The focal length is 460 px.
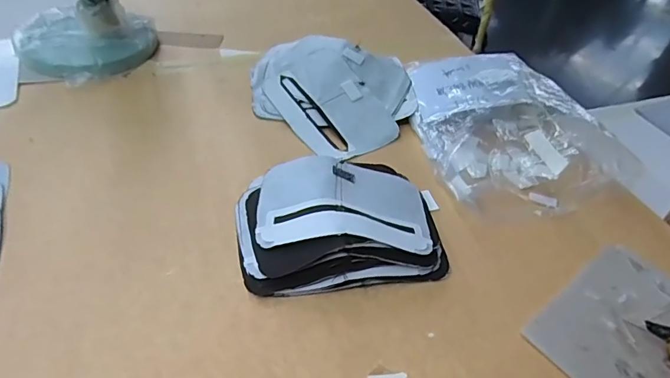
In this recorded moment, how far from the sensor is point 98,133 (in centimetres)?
61.4

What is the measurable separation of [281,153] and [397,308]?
26.4 cm

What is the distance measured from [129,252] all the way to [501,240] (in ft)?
1.33

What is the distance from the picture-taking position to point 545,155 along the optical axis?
0.52 metres

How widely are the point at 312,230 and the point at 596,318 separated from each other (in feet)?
0.95

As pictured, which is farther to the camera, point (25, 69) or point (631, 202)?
point (25, 69)

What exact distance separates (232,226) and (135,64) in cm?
40.5

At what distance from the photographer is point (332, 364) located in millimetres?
410

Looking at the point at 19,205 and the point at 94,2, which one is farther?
the point at 94,2

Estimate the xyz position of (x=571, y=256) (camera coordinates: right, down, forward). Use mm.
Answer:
(262, 74, 512)

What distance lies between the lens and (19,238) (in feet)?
1.59

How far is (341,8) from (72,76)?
1.944 ft

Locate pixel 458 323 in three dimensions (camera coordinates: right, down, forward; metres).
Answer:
(0.120, 0.130, 0.447)

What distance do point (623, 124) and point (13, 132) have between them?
981mm

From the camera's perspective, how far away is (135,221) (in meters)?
0.51

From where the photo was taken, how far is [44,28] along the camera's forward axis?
0.77 m

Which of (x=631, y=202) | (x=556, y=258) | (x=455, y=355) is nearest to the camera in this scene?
(x=455, y=355)

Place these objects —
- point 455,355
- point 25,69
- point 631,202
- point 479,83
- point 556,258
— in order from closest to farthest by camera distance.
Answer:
1. point 455,355
2. point 556,258
3. point 631,202
4. point 479,83
5. point 25,69

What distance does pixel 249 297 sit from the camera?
44.9 cm

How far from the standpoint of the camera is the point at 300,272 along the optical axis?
1.475 ft

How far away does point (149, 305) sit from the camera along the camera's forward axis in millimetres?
441

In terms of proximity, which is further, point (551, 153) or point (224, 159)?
point (224, 159)

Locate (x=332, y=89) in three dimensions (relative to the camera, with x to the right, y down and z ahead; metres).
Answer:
(-0.003, -0.145, 0.674)
